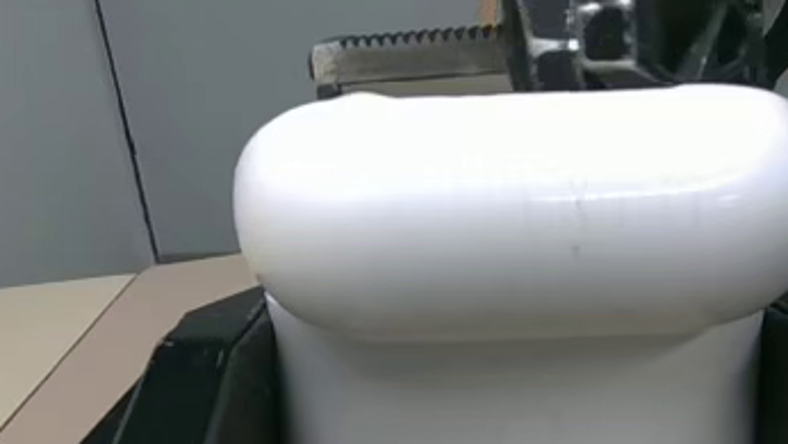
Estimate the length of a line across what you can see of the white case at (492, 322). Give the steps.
True span ≈ 4.4 cm
Edge pixels: (277, 328), (760, 315)
Span in the image = sqrt((760 - 277)^2 + (328 - 315)^2) = 483 px
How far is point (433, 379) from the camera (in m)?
0.086
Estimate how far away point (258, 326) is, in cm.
8.5
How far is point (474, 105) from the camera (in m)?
0.076
